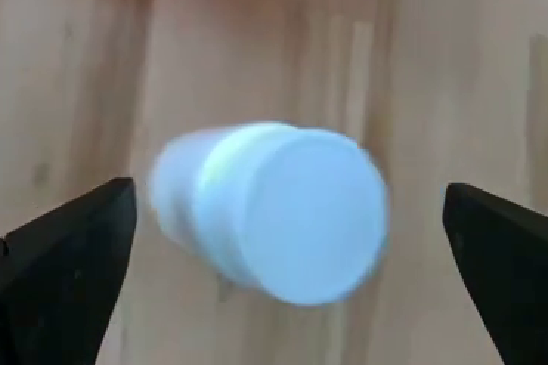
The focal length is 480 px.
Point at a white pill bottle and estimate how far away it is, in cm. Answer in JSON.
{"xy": [274, 209], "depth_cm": 9.5}
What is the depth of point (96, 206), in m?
0.088
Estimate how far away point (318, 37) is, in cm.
18.2
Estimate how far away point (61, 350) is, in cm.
7.2
